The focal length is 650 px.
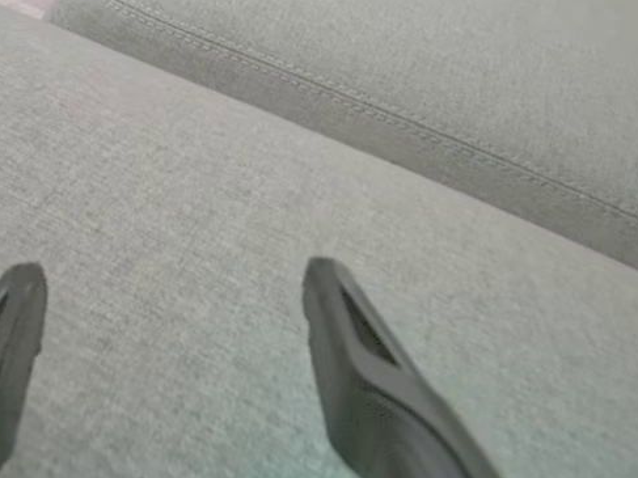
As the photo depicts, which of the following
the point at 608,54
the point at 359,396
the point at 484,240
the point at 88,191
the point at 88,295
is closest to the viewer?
the point at 359,396

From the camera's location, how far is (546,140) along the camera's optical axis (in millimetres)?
403

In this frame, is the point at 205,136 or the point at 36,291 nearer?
the point at 36,291

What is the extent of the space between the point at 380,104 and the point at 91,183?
0.871 ft

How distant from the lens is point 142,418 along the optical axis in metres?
0.11

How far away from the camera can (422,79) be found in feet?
1.33

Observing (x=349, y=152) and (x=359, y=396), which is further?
(x=349, y=152)

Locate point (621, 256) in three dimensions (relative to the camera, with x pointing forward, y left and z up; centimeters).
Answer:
(39.2, -15.9, -0.9)

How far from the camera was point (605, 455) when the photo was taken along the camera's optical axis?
154mm

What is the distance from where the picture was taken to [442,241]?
20.4 cm

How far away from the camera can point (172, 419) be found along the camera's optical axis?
11.1 centimetres

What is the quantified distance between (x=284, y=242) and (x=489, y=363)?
0.180ft

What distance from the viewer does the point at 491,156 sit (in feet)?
1.29

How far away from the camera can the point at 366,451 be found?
0.09 metres

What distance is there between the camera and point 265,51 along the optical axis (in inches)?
15.55

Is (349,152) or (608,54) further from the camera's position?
(608,54)

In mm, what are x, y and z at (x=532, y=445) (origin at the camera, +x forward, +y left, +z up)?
(146, -43, -43)

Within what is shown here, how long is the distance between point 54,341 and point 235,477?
0.133 feet

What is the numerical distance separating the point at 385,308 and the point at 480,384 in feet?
0.09

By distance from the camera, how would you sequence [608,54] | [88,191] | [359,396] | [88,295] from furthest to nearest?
[608,54], [88,191], [88,295], [359,396]

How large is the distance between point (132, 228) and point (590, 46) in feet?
1.47

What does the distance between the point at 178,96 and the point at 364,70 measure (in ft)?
0.66

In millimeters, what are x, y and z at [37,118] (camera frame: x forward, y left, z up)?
(170, 78, 34)
